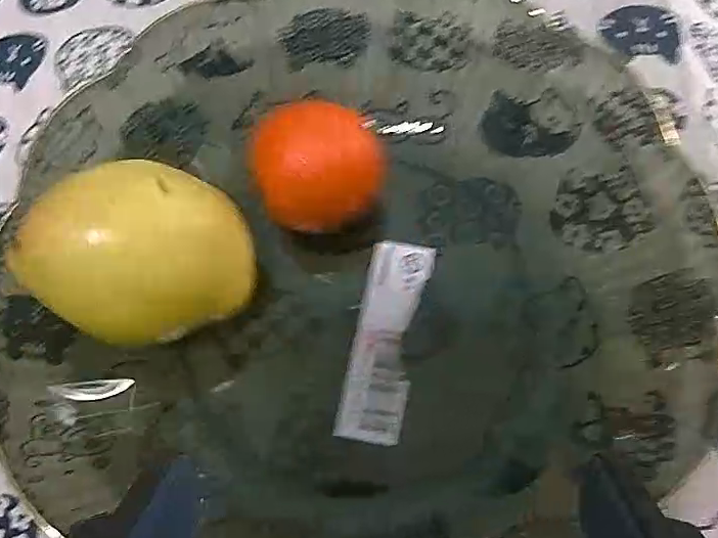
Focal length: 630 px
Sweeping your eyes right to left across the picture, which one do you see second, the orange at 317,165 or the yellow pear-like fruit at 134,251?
The yellow pear-like fruit.
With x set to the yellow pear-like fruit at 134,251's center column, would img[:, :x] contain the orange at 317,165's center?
No.
